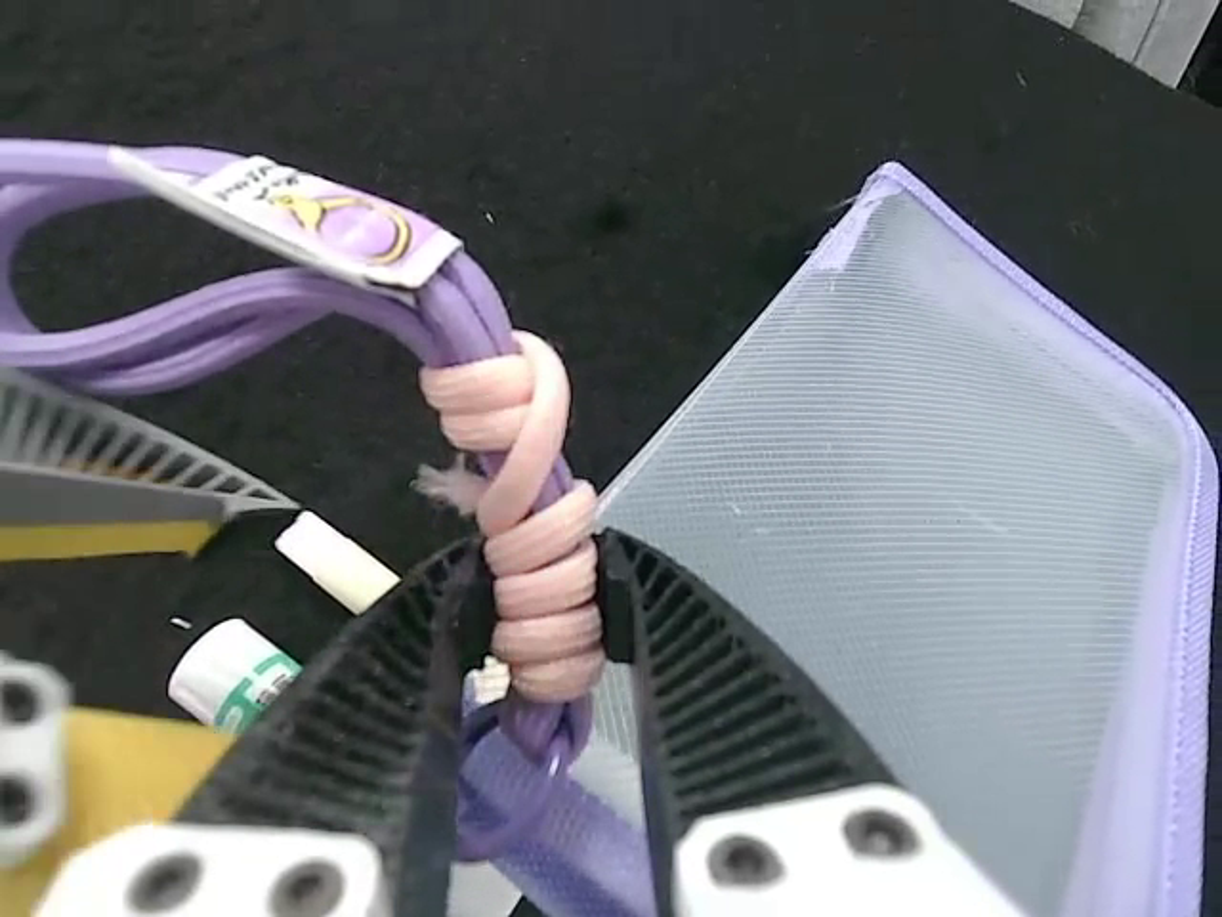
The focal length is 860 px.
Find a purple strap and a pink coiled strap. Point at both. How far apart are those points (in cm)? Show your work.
Purple strap: at (188, 339), depth: about 12.0 cm
Pink coiled strap: at (503, 402), depth: about 10.8 cm
Offset across the image: about 4.6 cm
Depth offset = 12.0 - 10.8 = 1.2 cm
Straight-line distance = sqrt(offset across the image^2 + depth offset^2) = sqrt(4.6^2 + 1.2^2) = 4.8 cm
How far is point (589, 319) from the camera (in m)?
0.252
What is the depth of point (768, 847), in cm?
7.4
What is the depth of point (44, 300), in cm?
23.0
